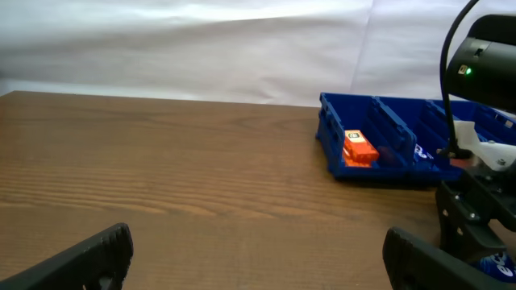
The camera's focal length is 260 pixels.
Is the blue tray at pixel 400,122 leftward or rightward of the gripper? right
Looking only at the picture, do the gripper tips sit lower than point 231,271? no
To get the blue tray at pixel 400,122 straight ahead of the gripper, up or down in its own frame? down
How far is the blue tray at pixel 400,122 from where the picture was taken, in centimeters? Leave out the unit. 38.4
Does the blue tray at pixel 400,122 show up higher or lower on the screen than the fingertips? higher
